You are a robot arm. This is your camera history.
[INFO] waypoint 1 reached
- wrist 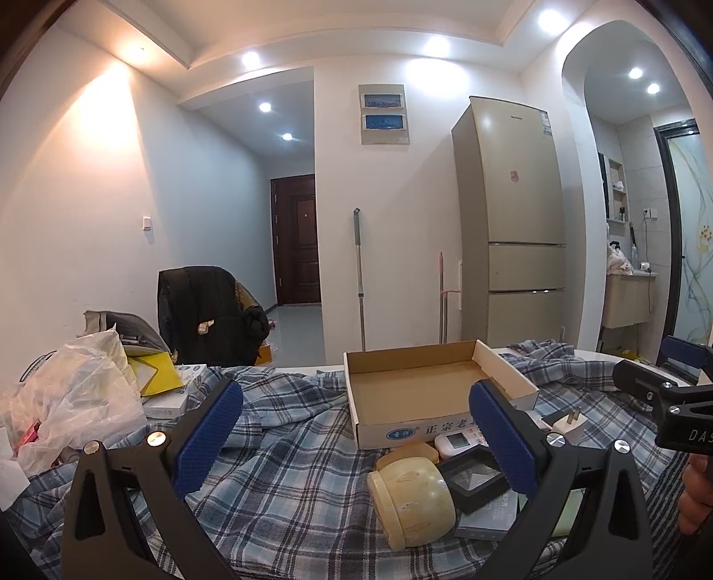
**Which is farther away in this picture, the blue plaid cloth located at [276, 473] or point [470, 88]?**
point [470, 88]

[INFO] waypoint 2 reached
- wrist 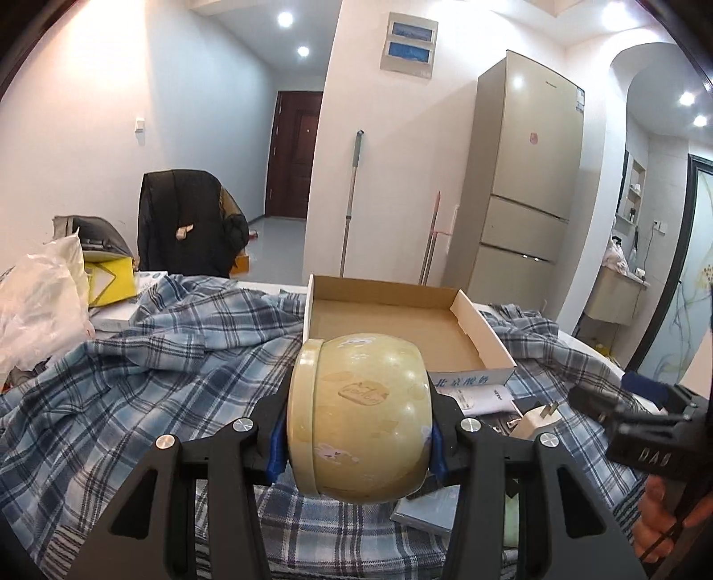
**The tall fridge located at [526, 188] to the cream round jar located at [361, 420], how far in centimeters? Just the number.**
140

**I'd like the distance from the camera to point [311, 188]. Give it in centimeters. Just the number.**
158

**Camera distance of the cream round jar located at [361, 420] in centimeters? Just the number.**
8

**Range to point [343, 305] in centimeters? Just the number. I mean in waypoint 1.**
180

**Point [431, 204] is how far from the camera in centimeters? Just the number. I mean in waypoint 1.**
165

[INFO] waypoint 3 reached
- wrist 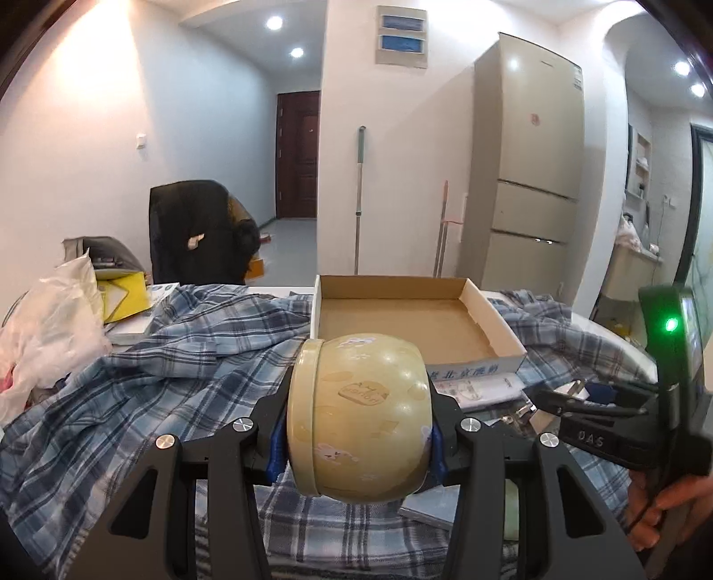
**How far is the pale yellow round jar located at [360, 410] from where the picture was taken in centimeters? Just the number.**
8

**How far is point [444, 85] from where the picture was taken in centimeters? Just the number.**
122

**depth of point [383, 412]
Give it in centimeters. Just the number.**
8

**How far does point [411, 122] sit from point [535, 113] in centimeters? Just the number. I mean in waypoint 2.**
75

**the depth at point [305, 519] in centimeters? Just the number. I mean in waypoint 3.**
14

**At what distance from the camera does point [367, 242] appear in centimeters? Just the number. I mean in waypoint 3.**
173

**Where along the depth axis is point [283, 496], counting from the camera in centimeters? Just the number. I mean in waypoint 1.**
20

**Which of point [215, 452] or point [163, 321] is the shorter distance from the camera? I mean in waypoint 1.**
point [215, 452]

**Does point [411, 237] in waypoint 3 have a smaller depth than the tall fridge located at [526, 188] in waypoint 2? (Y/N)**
N

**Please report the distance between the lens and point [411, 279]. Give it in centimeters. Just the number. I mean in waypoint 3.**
41

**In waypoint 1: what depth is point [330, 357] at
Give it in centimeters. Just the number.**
188

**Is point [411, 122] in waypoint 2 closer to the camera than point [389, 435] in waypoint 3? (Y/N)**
N

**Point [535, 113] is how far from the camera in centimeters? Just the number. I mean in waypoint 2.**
87

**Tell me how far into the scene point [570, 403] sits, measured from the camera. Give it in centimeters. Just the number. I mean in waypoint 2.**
27

